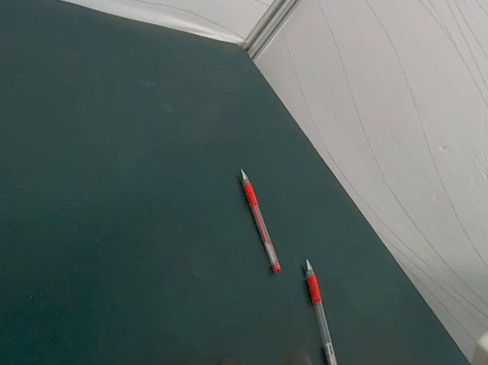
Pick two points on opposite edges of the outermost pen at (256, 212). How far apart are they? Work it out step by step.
True span ≈ 13.1 cm
Edge pixels: (242, 170), (277, 271)
Span in the image = sqrt((277 - 242)^2 + (271 - 170)^2) = 107 px
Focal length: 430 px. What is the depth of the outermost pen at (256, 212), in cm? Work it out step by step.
Depth = focal length * true span / span in the image = 430 * 13.1 / 107 = 52.6 cm
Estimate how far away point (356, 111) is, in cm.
76.2
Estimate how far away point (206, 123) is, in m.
0.578
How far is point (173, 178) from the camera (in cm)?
46.5
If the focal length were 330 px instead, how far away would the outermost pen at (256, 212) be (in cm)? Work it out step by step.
Depth = focal length * true span / span in the image = 330 * 13.1 / 107 = 40.4 cm
